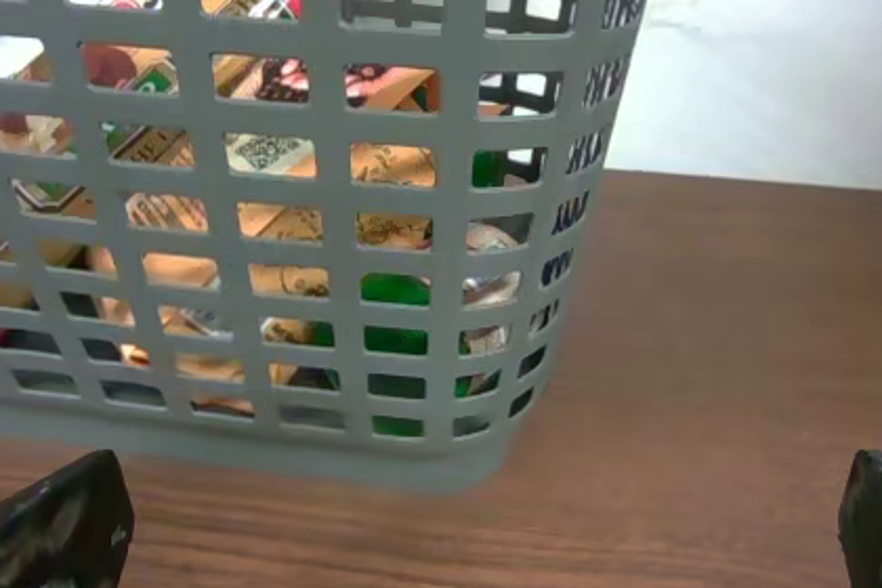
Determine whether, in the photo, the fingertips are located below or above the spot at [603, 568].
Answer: The fingertips appear above the spot at [603, 568] in the photo.
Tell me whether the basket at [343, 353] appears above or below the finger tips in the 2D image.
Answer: In the 2D image, the basket at [343, 353] is above the finger tips.
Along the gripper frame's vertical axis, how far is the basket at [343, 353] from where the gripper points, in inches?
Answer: It's 2.7in down.
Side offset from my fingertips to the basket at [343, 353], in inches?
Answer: Maybe 2.1in left.
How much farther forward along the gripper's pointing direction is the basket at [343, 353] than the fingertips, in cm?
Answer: About 13.2cm.
